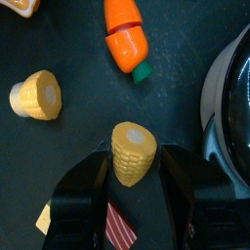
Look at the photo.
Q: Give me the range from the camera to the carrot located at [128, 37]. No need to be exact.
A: Looks like 6 inches.
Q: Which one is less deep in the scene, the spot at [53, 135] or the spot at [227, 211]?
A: Pretty sure it's the spot at [227, 211].
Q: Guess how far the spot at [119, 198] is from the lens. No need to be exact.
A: 7 inches, roughly.
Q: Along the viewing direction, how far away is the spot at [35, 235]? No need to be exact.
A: The spot at [35, 235] sits about 7 inches away.
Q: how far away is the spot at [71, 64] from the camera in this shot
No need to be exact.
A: Depth: 7 inches.
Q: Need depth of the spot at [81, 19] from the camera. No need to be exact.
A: 7 inches.
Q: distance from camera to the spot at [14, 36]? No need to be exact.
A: 7 inches, roughly.
